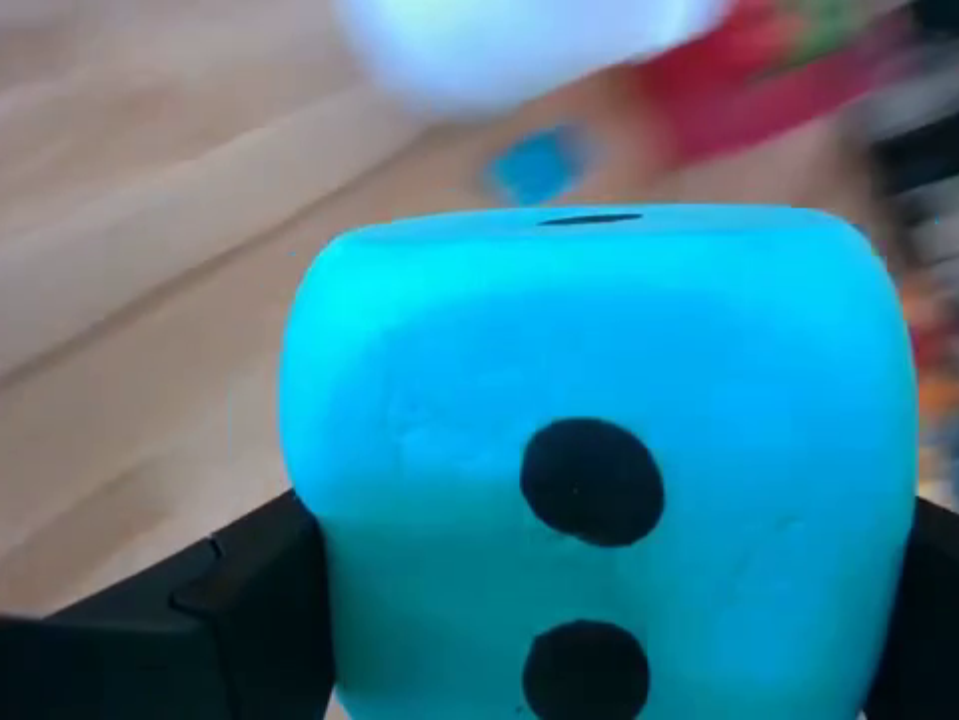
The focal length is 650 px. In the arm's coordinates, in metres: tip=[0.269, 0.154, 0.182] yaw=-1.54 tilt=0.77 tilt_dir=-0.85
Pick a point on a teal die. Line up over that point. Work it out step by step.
Teal die: at (594, 471)
Going straight down, the gripper lands at: (584, 479)
Offset right in the picture: about -0.026 m
Offset up in the picture: about 0.004 m
Picture right, in the arm's axes = (cos(yaw), sin(yaw)) = (cos(-1.54), sin(-1.54)) = (0.031, -1.000)
Picture up, in the arm's axes = (-sin(yaw), cos(yaw)) = (1.000, 0.031)
Move = offset right * picture right + offset up * picture up = -0.026 * (0.031, -1.000) + 0.004 * (1.000, 0.031) = (0.003, 0.026) m
Target = tip + move = (0.269, 0.154) + (0.003, 0.026) = (0.272, 0.180) m
Length of the move = sqrt(0.003^2 + 0.026^2) = 0.026 m
Already lined up (within 0.02 m)? 0.026 >= 0.02, so no
